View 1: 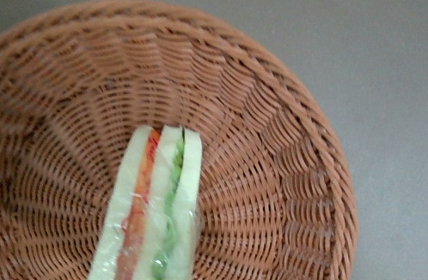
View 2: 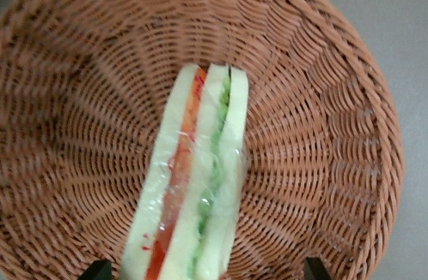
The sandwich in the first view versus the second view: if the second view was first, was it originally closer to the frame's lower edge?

no

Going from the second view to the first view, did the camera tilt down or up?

up

